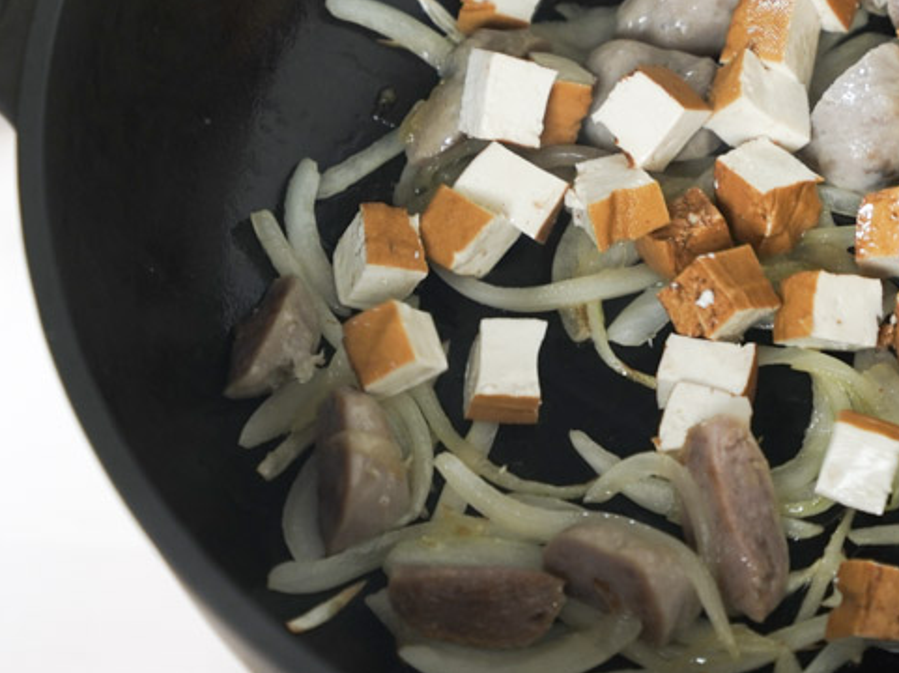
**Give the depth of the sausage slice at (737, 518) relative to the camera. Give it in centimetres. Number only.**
40.0

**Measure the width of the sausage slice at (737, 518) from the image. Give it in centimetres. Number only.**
1.6

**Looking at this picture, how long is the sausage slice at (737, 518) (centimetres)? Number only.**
3.7

